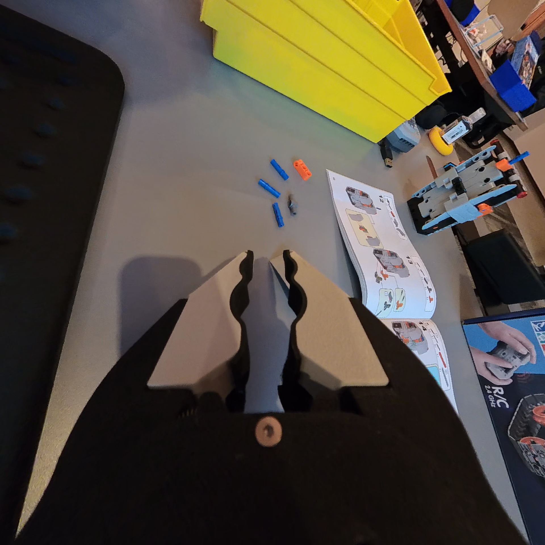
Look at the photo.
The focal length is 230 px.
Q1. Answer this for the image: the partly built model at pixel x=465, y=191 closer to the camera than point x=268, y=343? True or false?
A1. false

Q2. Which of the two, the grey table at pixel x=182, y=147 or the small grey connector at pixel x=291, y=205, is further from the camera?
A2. small grey connector

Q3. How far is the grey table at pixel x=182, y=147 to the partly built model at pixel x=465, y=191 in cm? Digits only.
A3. 32.6

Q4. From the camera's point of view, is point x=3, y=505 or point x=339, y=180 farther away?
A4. point x=339, y=180

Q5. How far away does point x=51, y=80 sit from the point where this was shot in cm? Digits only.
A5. 13.6

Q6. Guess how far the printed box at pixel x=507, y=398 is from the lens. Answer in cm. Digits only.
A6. 26.3

